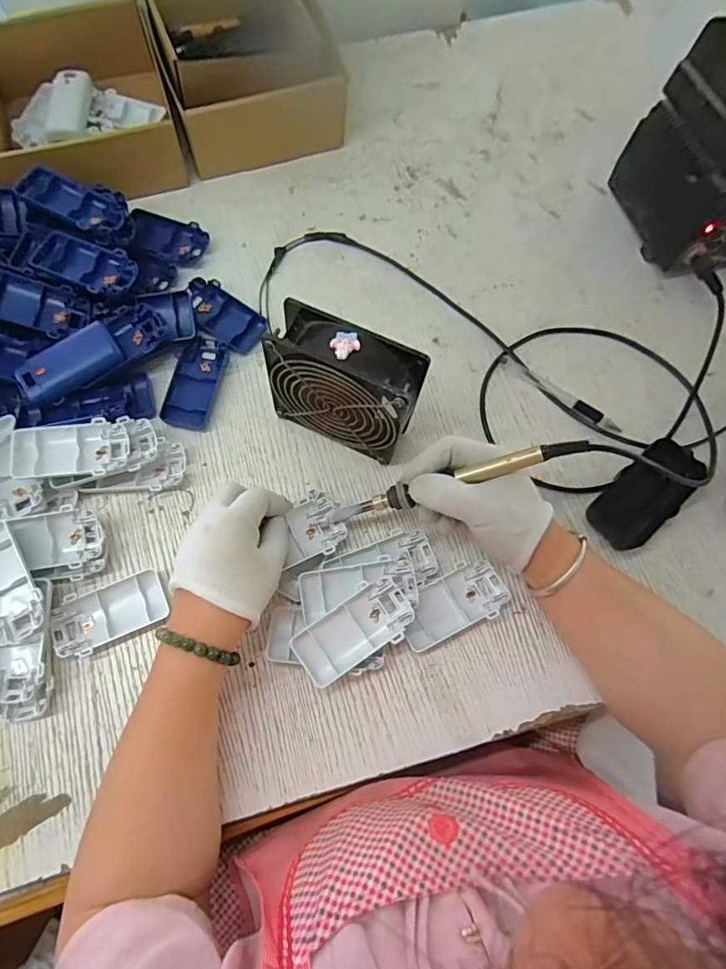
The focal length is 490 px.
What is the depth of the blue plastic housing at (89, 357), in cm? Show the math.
Opposite edges: (19, 390), (160, 320)
Real size across the view ≈ 14.7 cm
Apparent size = √((160 − 19)² + (390 − 320)²) = 157 px
Distance from the camera = focal length × real size / apparent size = 490 × 14.7 / 157 = 45.9 cm
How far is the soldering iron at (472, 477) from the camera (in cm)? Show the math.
Opposite edges: (325, 519), (597, 445)
Real size across the view ≈ 21.8 cm
Apparent size = √((597 − 325)² + (519 − 445)²) = 282 px
Distance from the camera = focal length × real size / apparent size = 490 × 21.8 / 282 = 37.9 cm
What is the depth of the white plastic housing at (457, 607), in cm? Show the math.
Opposite edges: (405, 635), (506, 586)
Real size across the view ≈ 9.5 cm
Apparent size = √((506 − 405)² + (635 − 586)²) = 112 px
Distance from the camera = focal length × real size / apparent size = 490 × 9.5 / 112 = 41.6 cm
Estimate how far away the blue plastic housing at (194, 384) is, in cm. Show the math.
Opposite edges: (209, 339), (180, 428)
Real size across the view ≈ 9.0 cm
Apparent size = √((209 − 180)² + (428 − 339)²) = 94 px
Distance from the camera = focal length × real size / apparent size = 490 × 9.0 / 94 = 46.9 cm
